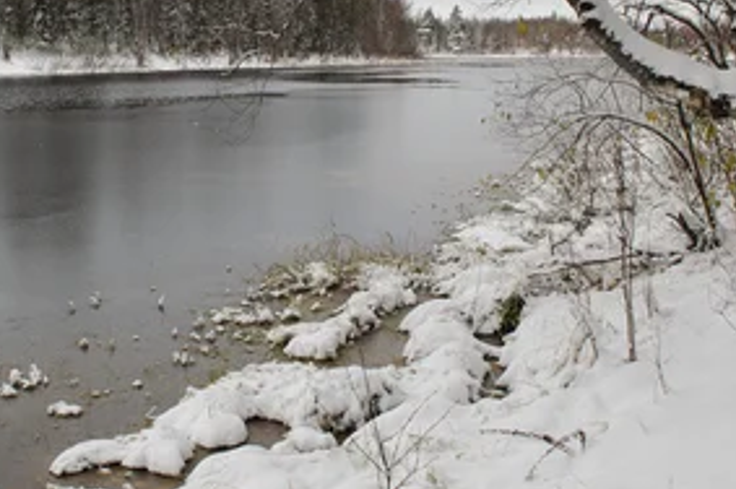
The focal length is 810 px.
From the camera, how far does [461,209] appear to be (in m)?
13.5

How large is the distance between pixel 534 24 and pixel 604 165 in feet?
7.98

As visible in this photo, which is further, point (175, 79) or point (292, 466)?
point (175, 79)

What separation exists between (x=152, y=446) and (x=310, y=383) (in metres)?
1.21

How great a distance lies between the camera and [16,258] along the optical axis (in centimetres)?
983

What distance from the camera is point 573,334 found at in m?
5.63

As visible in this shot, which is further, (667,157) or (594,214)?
(594,214)

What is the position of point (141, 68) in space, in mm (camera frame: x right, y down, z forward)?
(-14567, -11284, 50272)

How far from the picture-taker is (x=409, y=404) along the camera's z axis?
212 inches

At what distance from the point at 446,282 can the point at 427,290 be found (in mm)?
221

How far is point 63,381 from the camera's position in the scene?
641 cm

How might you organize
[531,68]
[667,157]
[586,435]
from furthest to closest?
[531,68] > [667,157] > [586,435]

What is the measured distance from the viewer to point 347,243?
1105 cm

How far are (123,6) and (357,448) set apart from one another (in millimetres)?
55372

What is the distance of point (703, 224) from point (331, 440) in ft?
11.9

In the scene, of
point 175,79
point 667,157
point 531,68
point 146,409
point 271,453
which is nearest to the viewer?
point 271,453

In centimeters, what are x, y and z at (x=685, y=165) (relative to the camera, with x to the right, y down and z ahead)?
(246, -65, 668)

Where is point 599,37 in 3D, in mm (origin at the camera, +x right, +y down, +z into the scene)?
(1023, -932, 3693)

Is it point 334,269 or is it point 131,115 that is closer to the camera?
point 334,269

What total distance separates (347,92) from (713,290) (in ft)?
104

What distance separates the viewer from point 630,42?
3.69 meters

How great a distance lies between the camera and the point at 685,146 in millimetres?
6724

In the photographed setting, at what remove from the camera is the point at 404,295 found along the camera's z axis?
862 cm
